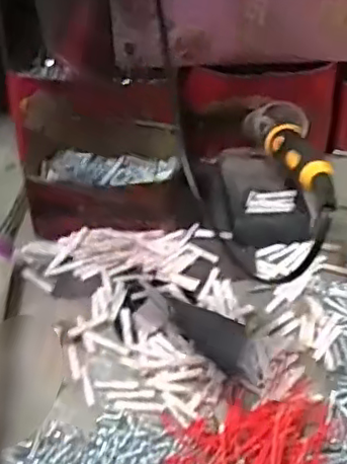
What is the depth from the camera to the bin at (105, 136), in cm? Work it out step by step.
Edge pixels: (8, 75), (196, 220)
Physical size parallel to the image plane ≈ 18.3 cm
Size in pixels = √((196 - 8)² + (220 - 75)²) = 237 px
Focal length ≈ 630 px
Distance from the camera = focal length · physical size / size in pixels = 630 · 18.3 / 237 = 48.6 cm
